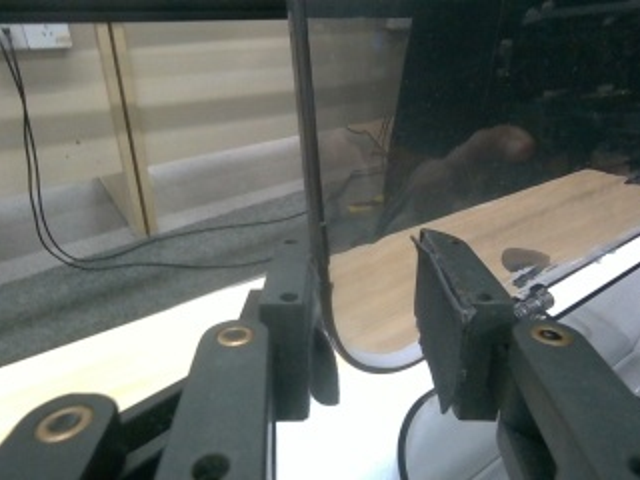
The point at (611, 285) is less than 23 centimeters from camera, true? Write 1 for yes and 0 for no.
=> 1
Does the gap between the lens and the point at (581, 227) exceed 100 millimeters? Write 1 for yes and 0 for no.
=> 1
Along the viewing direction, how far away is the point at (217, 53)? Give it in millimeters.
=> about 1221 millimeters
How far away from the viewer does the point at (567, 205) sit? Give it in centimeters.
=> about 16.8 centimeters
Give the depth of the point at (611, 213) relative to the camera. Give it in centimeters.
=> about 17.7 centimeters
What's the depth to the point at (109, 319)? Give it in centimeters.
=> about 113.1 centimeters
